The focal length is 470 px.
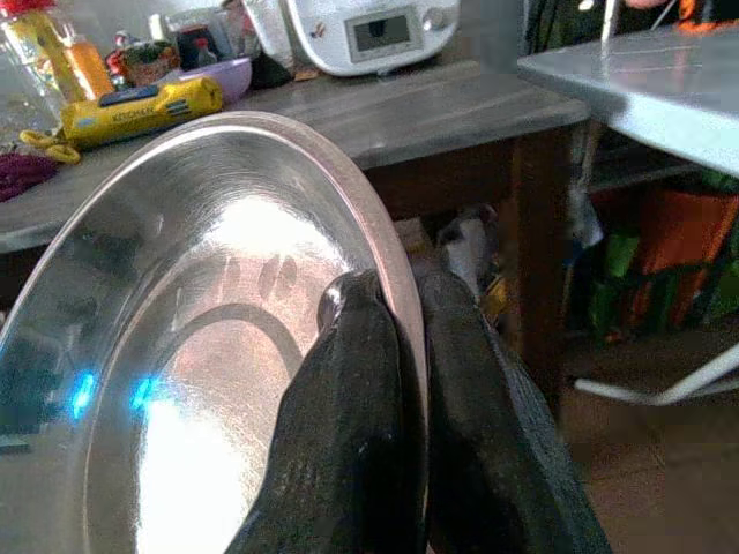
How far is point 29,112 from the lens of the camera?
0.975 meters

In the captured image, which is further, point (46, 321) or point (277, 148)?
point (46, 321)

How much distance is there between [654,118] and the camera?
0.441 meters

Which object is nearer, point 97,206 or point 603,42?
point 97,206

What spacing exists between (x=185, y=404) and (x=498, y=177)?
426mm

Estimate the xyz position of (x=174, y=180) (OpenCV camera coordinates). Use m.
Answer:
(-0.062, -0.029, 0.148)

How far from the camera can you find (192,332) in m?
0.162

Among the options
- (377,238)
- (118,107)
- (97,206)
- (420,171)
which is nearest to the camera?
(377,238)

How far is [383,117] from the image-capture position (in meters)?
0.550

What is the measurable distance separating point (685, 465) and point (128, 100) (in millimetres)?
1164

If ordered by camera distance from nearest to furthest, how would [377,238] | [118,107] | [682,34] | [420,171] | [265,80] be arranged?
[377,238]
[420,171]
[682,34]
[118,107]
[265,80]

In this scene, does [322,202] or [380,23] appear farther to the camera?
[380,23]

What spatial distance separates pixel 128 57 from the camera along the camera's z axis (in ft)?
2.870

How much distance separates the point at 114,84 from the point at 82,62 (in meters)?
0.069

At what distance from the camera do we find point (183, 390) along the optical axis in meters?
0.156

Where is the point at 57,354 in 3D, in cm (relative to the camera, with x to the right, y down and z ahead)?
(-11.0, 2.9, 16.3)

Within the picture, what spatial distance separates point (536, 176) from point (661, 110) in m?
0.123

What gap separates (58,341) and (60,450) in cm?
3.7

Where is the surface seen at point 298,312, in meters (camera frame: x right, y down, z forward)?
(-0.021, 0.012, 0.136)

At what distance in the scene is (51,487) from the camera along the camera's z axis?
0.154 meters

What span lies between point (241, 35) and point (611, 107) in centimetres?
76.7

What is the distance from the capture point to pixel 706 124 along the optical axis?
0.379m

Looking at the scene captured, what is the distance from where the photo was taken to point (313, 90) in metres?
0.815
